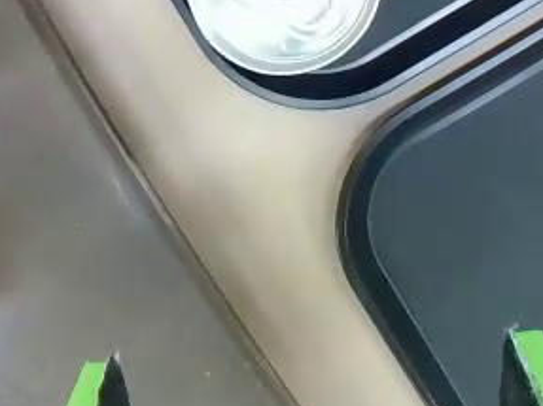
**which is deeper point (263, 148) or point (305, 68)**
Point (263, 148).

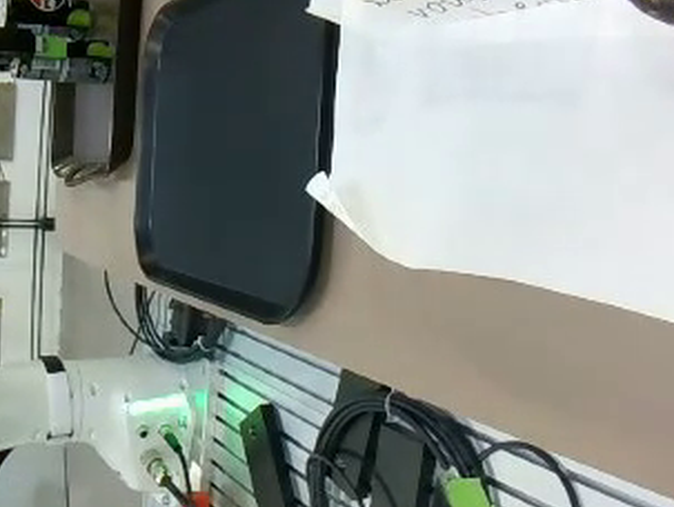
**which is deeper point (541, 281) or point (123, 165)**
Point (123, 165).

